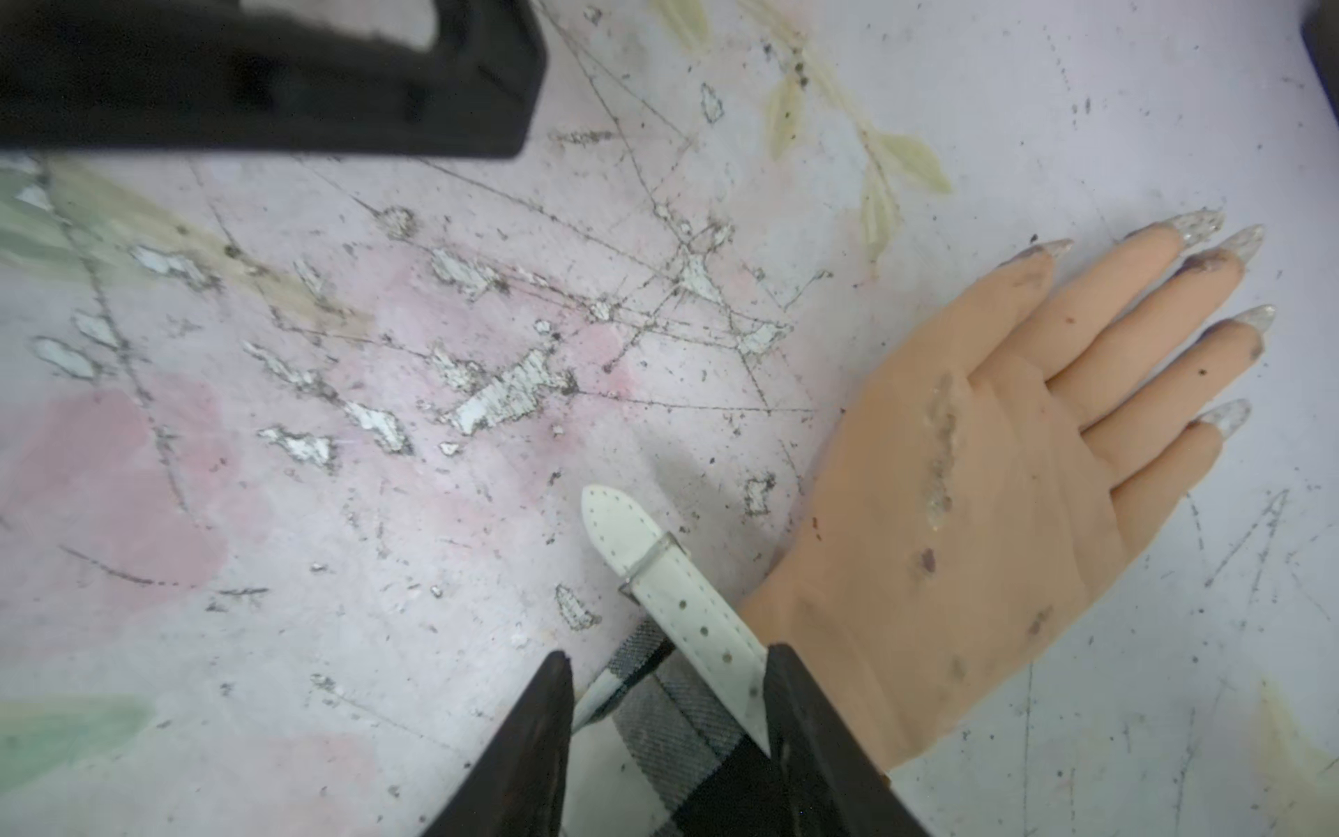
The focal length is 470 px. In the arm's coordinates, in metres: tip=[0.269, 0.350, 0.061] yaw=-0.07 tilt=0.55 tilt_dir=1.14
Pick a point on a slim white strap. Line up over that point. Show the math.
Slim white strap: at (644, 553)
Spot straight below the gripper: (634, 599)
Error right in the picture ≈ -0.002 m
Error up in the picture ≈ 0.021 m
Picture right, in the arm's axes = (cos(yaw), sin(yaw)) = (cos(-0.07), sin(-0.07)) = (0.998, -0.070)
Picture up, in the arm's axes = (-sin(yaw), cos(yaw)) = (0.070, 0.998)
Move = error right × picture right + error up × picture up = -0.002 × (0.998, -0.070) + 0.021 × (0.070, 0.998) = (-0.001, 0.021) m
Target = tip + move = (0.269, 0.350) + (-0.001, 0.021) = (0.268, 0.371) m
Length of the move = √((-0.001)² + 0.021²) = 0.021 m
Lined up before the move (within 0.02 m)? 0.021 ≥ 0.02, so no
